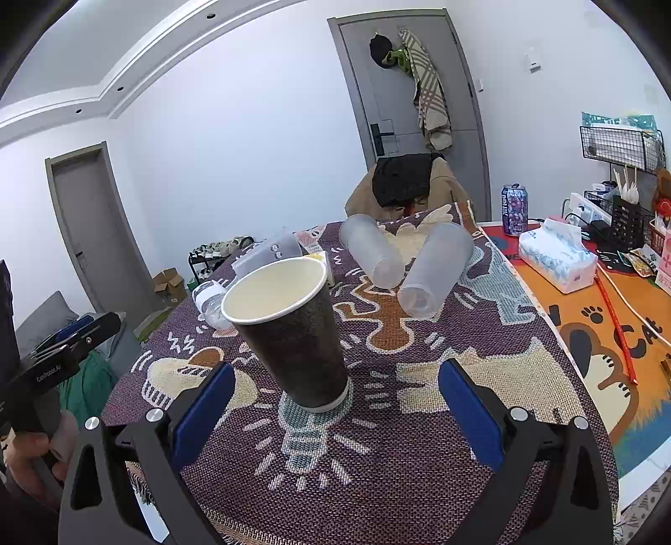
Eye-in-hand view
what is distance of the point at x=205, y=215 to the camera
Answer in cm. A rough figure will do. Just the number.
205

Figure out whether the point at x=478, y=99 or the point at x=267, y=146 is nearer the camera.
point at x=478, y=99

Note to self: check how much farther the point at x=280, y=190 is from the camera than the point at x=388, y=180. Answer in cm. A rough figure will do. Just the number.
82

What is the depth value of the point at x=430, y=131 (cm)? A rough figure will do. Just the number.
134

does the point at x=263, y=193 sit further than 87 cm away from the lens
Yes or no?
yes

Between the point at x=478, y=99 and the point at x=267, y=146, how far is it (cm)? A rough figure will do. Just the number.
159

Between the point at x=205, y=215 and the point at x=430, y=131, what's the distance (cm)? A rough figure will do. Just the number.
195

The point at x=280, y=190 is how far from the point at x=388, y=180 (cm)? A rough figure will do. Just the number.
109

